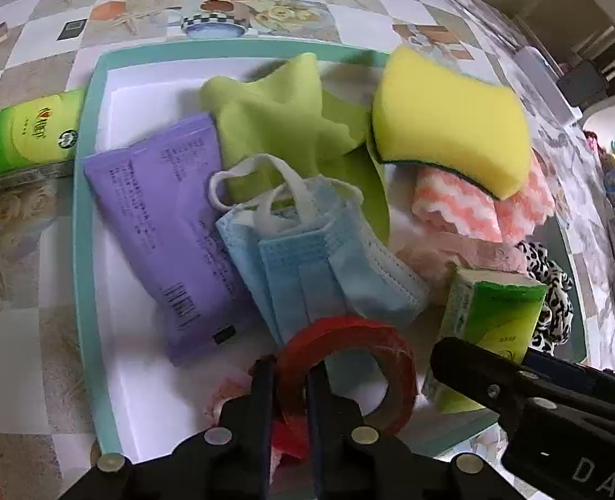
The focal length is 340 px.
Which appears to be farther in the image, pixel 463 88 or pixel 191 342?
pixel 463 88

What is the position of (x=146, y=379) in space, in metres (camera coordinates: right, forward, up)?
(-0.071, 0.131, -0.056)

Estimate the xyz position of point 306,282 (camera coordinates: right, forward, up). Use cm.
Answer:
(0.0, 12.2, -1.1)

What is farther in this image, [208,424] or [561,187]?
[561,187]

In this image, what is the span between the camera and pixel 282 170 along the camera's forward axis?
5.10 inches

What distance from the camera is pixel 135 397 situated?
0.13 m

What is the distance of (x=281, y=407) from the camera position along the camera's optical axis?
114 millimetres

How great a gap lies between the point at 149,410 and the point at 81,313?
0.174 ft

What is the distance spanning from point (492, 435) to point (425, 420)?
6.6cm

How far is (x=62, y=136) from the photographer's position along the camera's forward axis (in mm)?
133

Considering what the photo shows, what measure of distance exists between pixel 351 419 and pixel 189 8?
29.1 centimetres

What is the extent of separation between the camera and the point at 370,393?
13.7 cm

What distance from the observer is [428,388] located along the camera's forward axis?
13.7 centimetres

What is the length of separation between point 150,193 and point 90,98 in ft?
0.24

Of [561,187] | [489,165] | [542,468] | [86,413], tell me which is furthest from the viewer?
[561,187]

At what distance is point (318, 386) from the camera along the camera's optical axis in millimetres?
103

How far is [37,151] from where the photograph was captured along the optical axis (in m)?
0.13

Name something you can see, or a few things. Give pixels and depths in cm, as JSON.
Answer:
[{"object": "red tape roll", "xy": [346, 374], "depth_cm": 13.3}]
